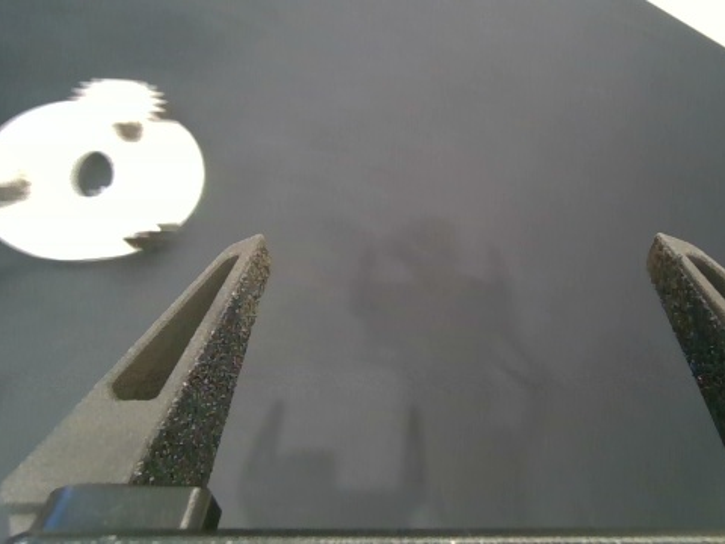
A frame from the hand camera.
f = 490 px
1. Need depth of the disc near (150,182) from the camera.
16.2 inches.
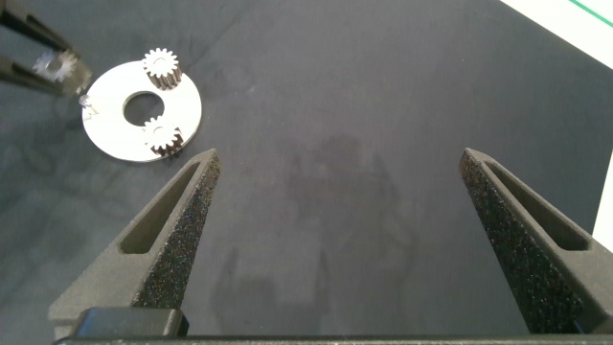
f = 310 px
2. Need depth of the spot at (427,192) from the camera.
16.6 inches.
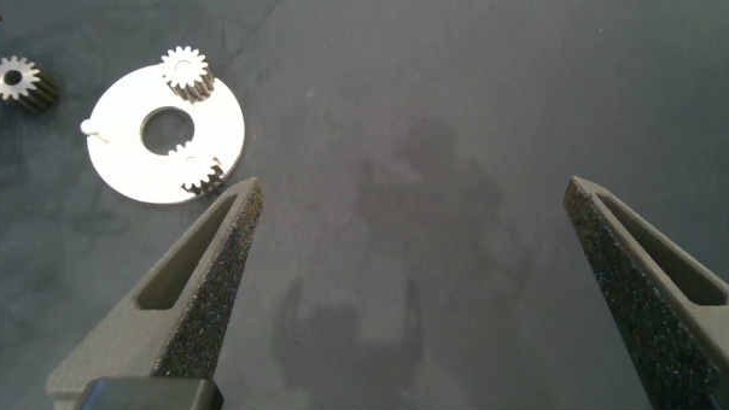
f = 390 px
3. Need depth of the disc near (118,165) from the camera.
14.1 inches.
